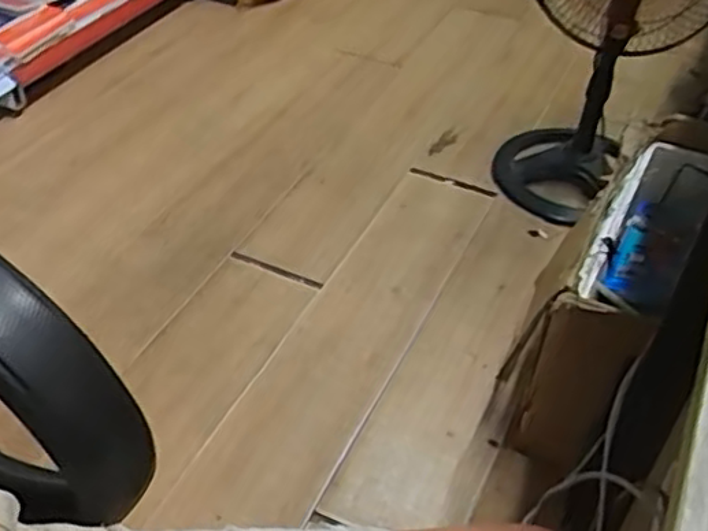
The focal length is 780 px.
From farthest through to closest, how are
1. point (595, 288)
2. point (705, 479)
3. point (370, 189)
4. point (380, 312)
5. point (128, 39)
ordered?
point (128, 39) > point (370, 189) > point (380, 312) > point (595, 288) > point (705, 479)

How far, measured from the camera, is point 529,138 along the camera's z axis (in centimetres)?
156.0

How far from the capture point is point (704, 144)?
3.789ft

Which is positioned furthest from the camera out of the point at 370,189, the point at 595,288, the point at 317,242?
the point at 370,189

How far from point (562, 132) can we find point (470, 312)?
22.82 inches

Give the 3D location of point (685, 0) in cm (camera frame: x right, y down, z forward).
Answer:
(50.3, -40.2, 119.9)

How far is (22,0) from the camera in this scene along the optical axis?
1.715 metres

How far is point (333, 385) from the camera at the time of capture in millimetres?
1157

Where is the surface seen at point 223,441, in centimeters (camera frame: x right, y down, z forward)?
(-18.3, 24.7, 108.5)

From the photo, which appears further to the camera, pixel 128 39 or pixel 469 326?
pixel 128 39

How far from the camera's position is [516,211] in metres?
1.487

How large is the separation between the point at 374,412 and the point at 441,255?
343 mm

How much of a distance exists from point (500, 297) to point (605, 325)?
0.406m

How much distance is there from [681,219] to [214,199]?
84.5 cm

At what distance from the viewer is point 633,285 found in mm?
990

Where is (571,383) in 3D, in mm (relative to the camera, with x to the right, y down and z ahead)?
(271, 147, 977)

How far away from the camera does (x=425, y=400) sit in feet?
3.867

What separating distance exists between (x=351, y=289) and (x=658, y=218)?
492 mm

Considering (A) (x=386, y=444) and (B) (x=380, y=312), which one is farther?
(B) (x=380, y=312)

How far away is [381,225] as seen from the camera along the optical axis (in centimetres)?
145.2

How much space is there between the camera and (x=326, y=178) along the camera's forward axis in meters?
1.619

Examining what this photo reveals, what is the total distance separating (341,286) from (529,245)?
0.343m

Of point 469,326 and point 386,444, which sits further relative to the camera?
point 469,326
